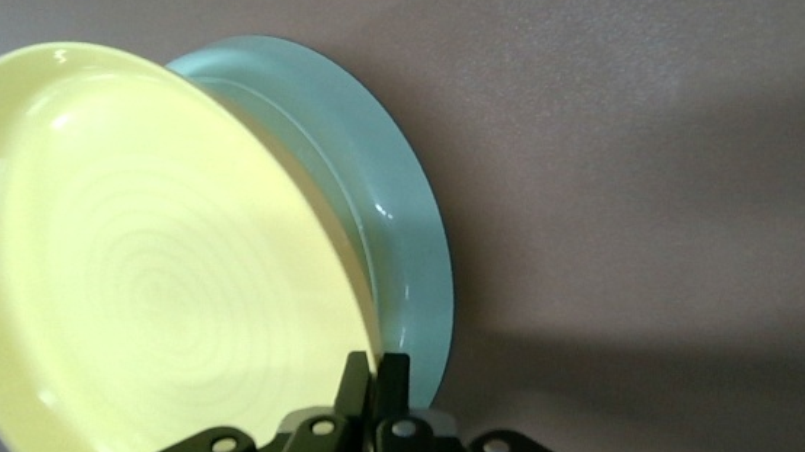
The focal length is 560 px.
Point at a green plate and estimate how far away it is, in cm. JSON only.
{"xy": [387, 226], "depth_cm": 20.0}
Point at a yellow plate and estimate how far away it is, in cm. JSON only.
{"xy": [141, 282], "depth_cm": 21.4}
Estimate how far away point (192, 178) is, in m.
0.186
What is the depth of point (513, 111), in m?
0.176
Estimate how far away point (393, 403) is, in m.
0.131
